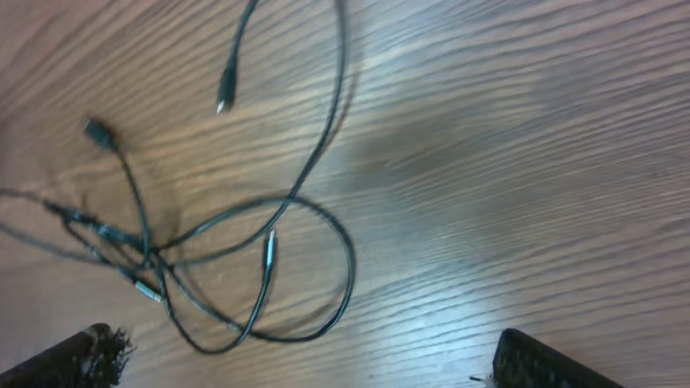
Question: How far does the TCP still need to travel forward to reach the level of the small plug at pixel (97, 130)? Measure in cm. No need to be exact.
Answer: 24 cm

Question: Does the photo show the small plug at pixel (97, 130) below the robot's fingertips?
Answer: No

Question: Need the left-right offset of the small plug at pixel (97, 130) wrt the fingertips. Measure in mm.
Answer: Left by 184 mm

